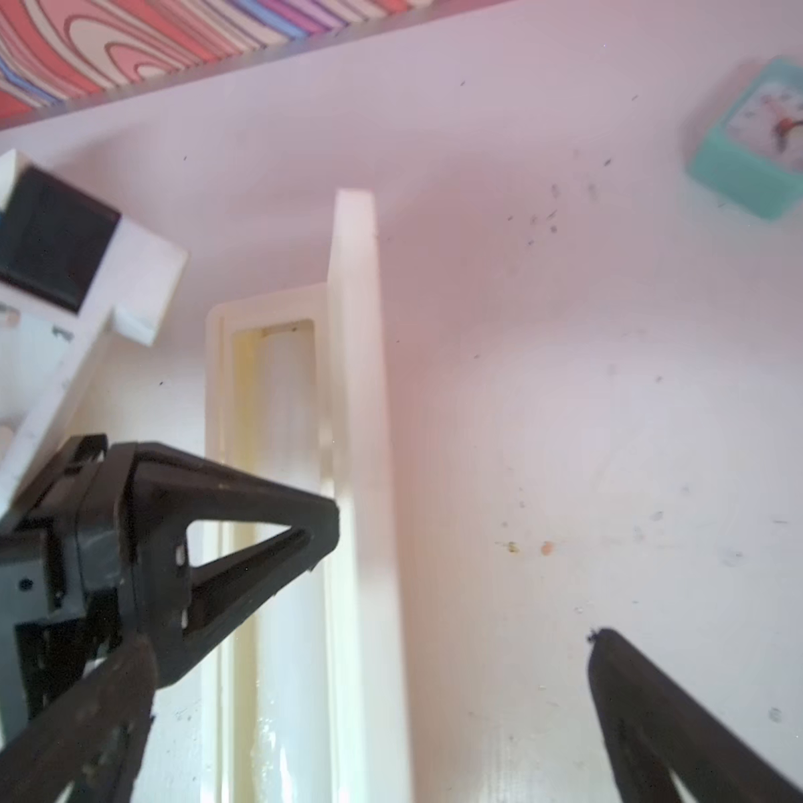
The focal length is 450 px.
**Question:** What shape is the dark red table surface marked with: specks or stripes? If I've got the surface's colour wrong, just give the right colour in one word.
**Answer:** White

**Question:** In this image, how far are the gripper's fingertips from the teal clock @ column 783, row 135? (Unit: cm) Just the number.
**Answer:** 36.2

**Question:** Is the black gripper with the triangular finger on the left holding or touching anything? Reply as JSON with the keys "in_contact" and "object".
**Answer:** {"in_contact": true, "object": "long cream-coloured plastic container"}

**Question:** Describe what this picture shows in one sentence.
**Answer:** A black robot gripper is at a long cream-coloured plastic container on a scuffed white surface, with a small teal clock off to the right and a colourful swirly pattern along the top left.

